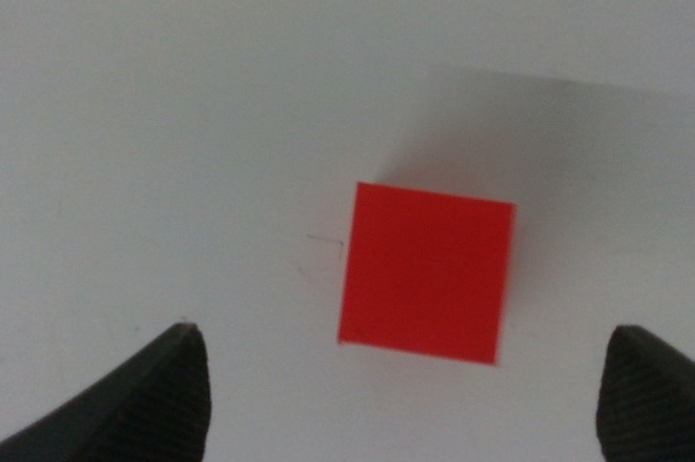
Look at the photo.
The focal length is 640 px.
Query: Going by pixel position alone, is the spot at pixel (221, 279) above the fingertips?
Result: Yes.
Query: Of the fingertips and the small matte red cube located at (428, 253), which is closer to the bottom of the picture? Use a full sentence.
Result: The fingertips are nearer the bottom of the picture than the small matte red cube located at (428, 253).
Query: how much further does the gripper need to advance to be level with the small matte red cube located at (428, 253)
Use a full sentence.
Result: The approach depth from the fingertips to the small matte red cube located at (428, 253) is about 8.6cm.
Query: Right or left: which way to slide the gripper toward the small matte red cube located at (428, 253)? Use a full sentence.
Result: The small matte red cube located at (428, 253) is positioned to the gripper's right.
